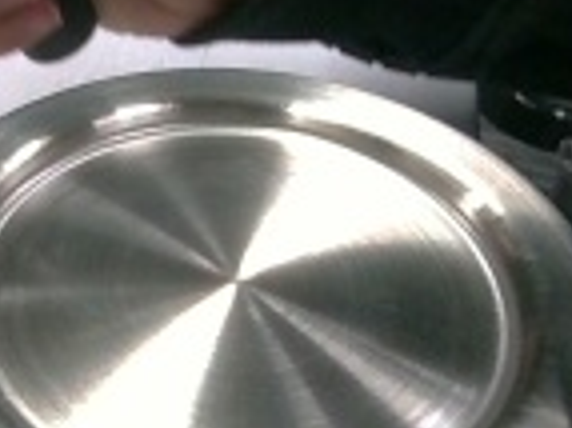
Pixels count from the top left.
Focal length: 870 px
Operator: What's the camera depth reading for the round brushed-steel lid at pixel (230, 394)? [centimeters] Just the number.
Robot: 8.1
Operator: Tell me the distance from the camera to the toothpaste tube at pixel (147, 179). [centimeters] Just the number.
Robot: not in view
